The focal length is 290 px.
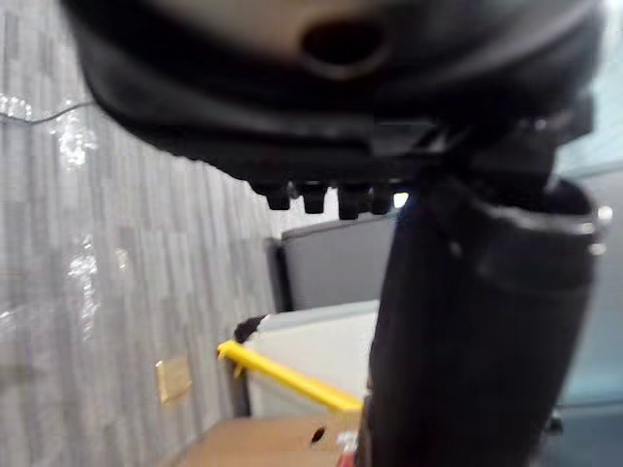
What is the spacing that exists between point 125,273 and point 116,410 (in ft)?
1.142

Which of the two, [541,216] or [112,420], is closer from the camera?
[541,216]

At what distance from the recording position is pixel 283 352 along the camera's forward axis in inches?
45.46

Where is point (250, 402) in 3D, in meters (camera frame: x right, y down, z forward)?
(-0.309, 0.635, 1.207)

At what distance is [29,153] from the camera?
0.622 metres

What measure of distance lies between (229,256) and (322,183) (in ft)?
4.141

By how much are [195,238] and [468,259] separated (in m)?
1.156

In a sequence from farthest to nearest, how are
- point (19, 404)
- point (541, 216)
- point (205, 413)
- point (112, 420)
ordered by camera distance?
point (205, 413), point (112, 420), point (19, 404), point (541, 216)

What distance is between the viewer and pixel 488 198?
46 millimetres

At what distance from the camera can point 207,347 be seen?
1.070m

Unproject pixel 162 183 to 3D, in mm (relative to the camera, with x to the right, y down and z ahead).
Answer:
(-547, -223, 972)

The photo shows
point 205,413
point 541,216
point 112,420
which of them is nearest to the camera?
point 541,216

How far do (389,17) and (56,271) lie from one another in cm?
86.7

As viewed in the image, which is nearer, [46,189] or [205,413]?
[46,189]

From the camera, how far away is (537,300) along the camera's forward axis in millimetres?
42

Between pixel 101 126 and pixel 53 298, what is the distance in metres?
0.475

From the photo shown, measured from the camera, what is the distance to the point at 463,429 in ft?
0.169

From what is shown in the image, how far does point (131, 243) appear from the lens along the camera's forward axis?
83.6 centimetres

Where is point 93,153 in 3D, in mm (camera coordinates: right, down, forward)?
(-613, -257, 765)

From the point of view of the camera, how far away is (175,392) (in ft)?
2.977

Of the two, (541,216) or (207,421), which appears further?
(207,421)

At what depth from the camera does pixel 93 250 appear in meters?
0.733

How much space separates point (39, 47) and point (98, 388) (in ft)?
2.727
